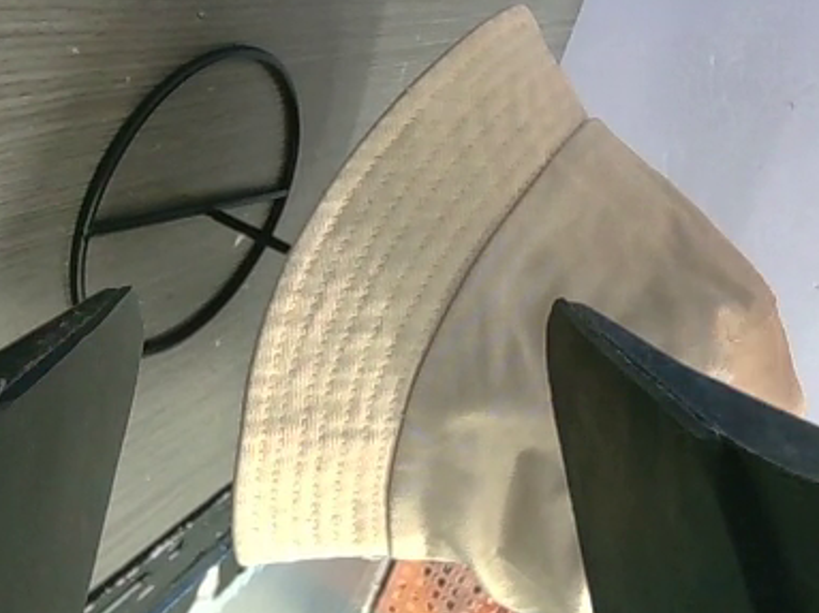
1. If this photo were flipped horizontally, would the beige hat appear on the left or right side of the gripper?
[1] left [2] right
[1] left
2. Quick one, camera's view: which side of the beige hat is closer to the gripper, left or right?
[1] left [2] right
[1] left
